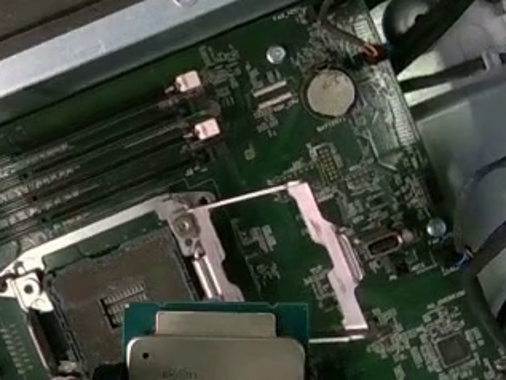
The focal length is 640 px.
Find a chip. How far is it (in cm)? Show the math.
Location: (93, 292)
Opposite edges: (65, 324), (185, 276)
Apparent span = sqrt((185 - 65)**2 + (324 - 276)**2) = 129 px
True span ~ 5.5 cm
Depth = focal length * true span / apparent span = 640 * 5.5 / 129 = 27.3 cm
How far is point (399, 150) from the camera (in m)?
0.270
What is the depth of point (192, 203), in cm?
26.9
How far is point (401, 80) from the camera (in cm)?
28.6
